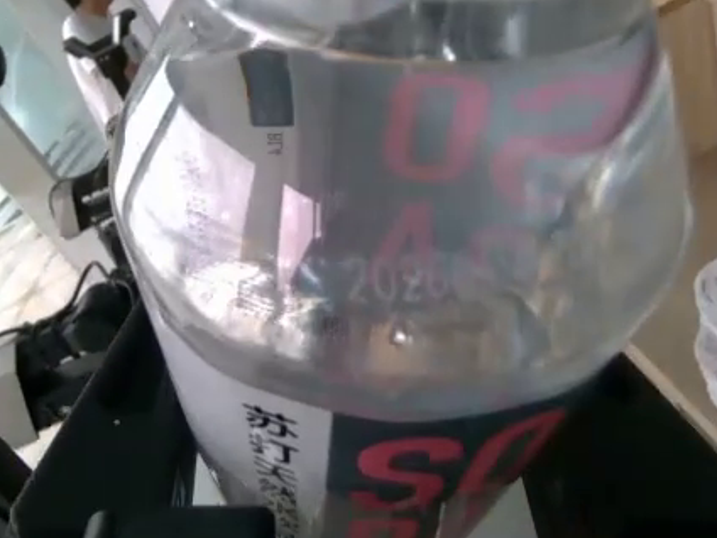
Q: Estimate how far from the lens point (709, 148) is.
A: approx. 897 mm
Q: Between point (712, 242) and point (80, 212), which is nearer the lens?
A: point (712, 242)
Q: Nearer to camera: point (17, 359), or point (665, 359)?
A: point (17, 359)
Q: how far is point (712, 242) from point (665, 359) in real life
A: approx. 212 mm
